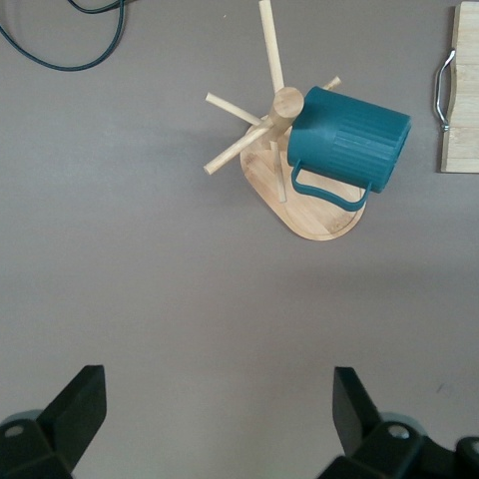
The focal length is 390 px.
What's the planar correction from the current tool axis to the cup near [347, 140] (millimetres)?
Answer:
105 millimeters to the right / 139 millimeters up
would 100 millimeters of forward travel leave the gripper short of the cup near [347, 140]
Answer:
yes
